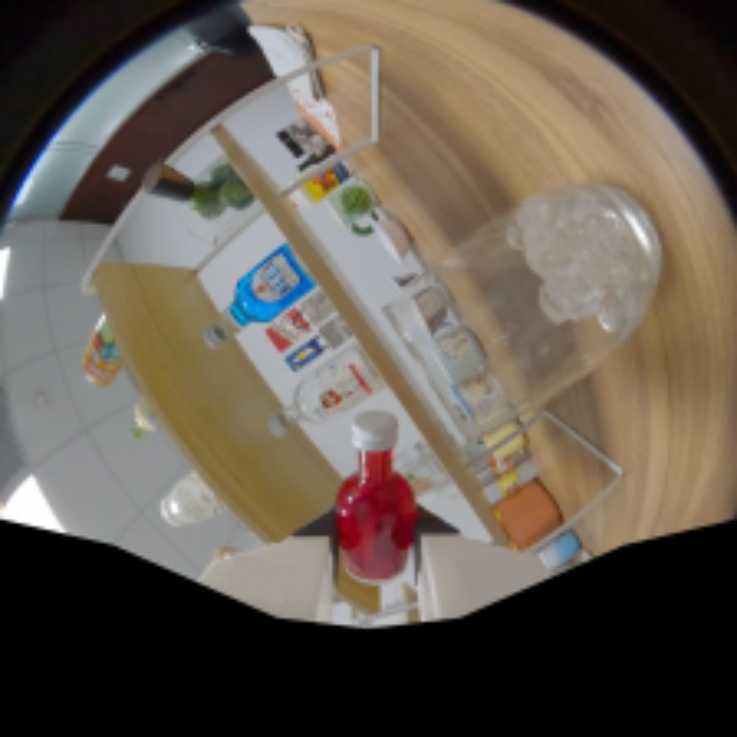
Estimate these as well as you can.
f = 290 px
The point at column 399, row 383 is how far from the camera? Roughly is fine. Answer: 7 in
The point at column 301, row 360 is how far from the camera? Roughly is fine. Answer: 82 in
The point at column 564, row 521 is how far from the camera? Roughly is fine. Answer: 22 in
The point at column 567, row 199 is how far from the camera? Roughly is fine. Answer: 3 in
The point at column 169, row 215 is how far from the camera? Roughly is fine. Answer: 71 in
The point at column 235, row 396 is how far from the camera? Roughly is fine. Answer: 11 in
